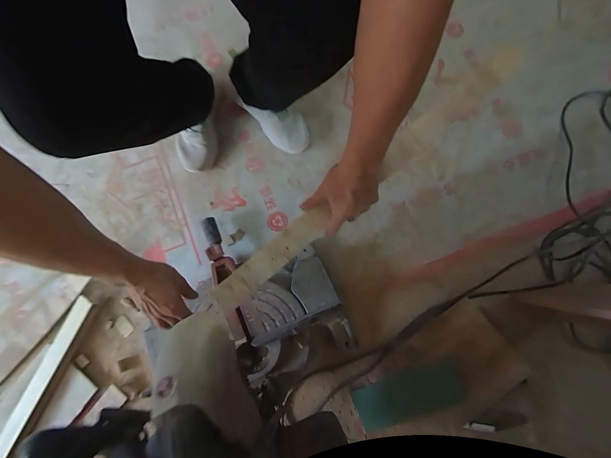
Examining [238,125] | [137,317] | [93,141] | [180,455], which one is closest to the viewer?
[180,455]

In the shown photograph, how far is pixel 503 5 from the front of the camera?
38.02 inches

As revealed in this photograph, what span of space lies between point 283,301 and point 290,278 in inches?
2.18

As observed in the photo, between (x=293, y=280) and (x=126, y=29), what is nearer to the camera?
(x=126, y=29)

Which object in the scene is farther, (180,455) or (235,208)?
(235,208)

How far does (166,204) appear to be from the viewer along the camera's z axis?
730 mm

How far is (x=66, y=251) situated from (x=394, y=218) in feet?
2.176

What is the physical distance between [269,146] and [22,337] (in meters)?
0.767

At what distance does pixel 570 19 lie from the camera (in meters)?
0.824

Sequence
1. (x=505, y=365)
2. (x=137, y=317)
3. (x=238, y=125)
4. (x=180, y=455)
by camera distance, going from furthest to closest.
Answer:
(x=238, y=125)
(x=137, y=317)
(x=505, y=365)
(x=180, y=455)

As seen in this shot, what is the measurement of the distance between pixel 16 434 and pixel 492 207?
124.3cm

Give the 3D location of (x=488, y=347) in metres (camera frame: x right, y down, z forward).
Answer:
(0.410, 0.266, 0.607)

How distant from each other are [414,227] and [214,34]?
2.650 feet

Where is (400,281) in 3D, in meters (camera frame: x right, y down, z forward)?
(0.241, 0.133, 0.684)

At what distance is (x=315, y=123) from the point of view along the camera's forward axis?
76.1 cm

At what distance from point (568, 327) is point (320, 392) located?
0.618m

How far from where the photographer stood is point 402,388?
644 millimetres

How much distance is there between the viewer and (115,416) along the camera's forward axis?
0.294 meters

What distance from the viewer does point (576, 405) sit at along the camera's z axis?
675 millimetres

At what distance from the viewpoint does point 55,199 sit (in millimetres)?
296

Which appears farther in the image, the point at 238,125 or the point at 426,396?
the point at 238,125

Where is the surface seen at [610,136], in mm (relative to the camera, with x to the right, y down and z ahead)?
(881, -267, 782)

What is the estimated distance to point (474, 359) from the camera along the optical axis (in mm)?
614
